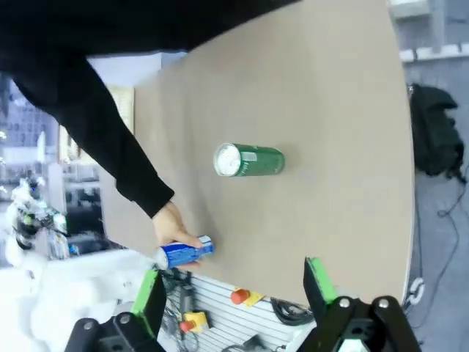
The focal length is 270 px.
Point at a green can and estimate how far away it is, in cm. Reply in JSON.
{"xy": [233, 159], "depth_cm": 39.6}
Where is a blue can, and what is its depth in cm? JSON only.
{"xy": [174, 254], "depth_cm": 55.6}
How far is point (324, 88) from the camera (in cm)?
41.8
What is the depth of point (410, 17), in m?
0.846
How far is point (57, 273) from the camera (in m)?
1.410
